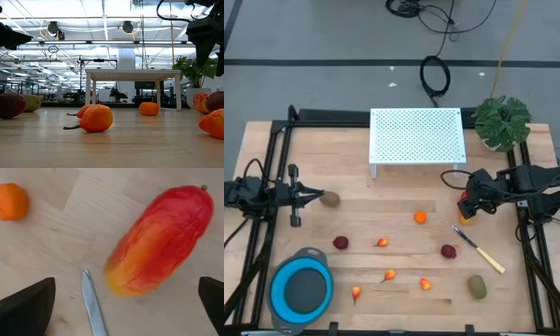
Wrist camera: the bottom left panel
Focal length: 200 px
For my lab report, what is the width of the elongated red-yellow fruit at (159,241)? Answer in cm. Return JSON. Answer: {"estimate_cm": 4.8}
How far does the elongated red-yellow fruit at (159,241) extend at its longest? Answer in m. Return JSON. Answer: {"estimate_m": 0.110}
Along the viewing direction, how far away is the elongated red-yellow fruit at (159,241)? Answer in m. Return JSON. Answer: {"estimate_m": 0.151}
